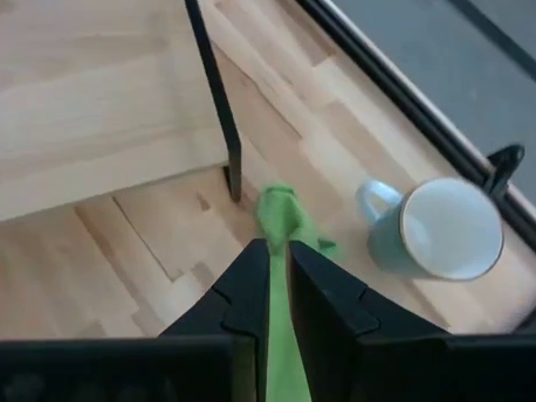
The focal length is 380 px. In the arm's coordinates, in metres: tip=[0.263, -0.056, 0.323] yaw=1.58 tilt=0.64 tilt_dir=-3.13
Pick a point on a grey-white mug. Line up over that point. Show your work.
Grey-white mug: at (448, 229)
Where the gripper would land: (261, 290)
Offset right in the picture ≈ 0.163 m
Offset up in the picture ≈ 0.049 m
Picture right, in the arm's axes = (cos(yaw), sin(yaw)) = (cos(1.58), sin(1.58)) = (-0.009, 1.000)
Picture up, in the arm's axes = (-sin(yaw), cos(yaw)) = (-1.000, -0.009)
Move = offset right * picture right + offset up * picture up = 0.163 * (-0.009, 1.000) + 0.049 * (-1.000, -0.009) = (-0.050, 0.163) m
Target = tip + move = (0.263, -0.056) + (-0.050, 0.163) = (0.213, 0.107) m
Length of the move = sqrt((-0.050)^2 + 0.163^2) = 0.170 m
Lined up to begin with (within 0.02 m)? 0.170 >= 0.02, so no
